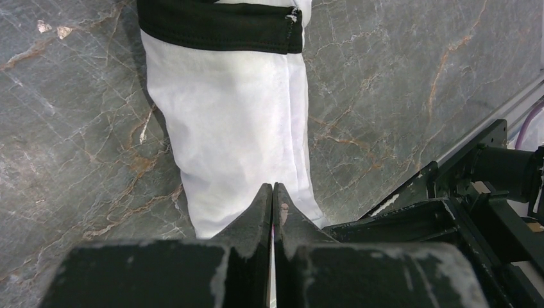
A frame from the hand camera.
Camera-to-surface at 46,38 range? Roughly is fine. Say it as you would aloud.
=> Thirteen centimetres.
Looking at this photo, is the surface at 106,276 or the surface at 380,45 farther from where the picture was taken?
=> The surface at 380,45.
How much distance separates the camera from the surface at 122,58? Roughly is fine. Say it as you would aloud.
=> Fourteen centimetres.
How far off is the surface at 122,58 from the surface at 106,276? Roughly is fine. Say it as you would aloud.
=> Fourteen centimetres.
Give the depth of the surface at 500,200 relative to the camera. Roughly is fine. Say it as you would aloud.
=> Sixteen centimetres.
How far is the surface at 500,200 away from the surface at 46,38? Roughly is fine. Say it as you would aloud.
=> Twenty-five centimetres.
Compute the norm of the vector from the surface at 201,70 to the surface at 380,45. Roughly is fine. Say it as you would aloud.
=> Eighteen centimetres.
